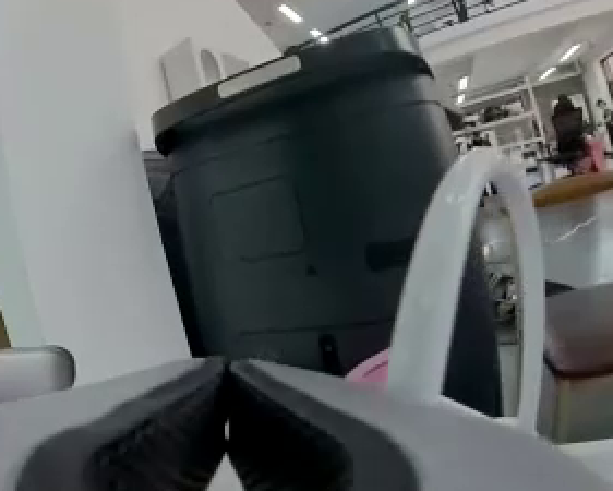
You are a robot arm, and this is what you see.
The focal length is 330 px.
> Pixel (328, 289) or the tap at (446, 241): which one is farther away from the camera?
pixel (328, 289)
